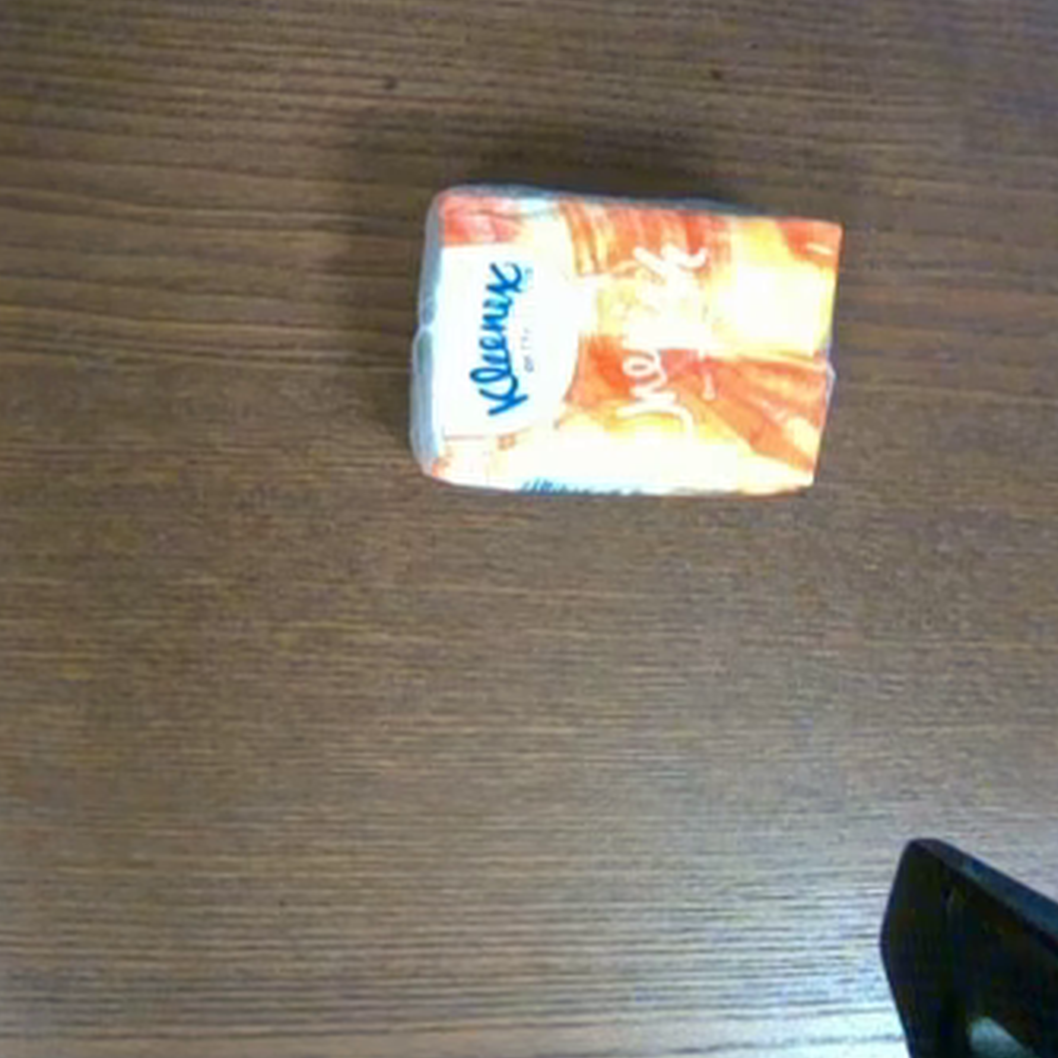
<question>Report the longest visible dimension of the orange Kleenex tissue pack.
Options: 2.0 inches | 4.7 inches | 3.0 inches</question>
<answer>3.0 inches</answer>
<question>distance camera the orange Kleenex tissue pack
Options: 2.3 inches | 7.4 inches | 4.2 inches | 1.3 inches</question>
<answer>7.4 inches</answer>
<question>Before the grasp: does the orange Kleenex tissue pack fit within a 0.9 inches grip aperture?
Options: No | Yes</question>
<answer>No</answer>
